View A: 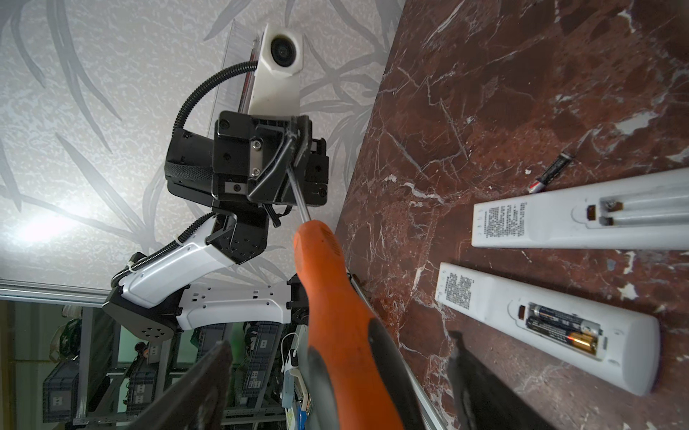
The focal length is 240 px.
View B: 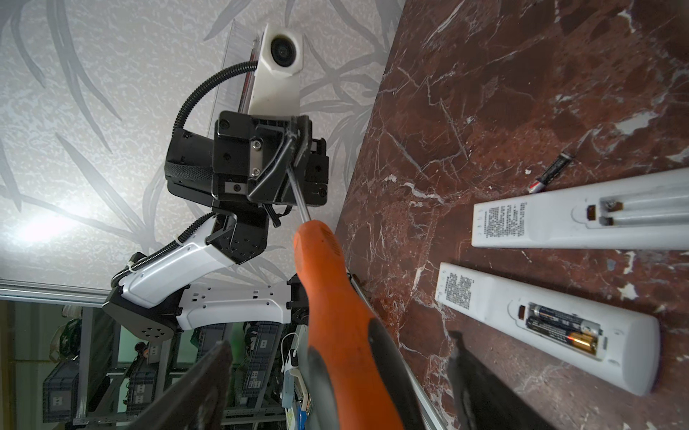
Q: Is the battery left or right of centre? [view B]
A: right
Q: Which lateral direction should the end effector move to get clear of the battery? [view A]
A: left
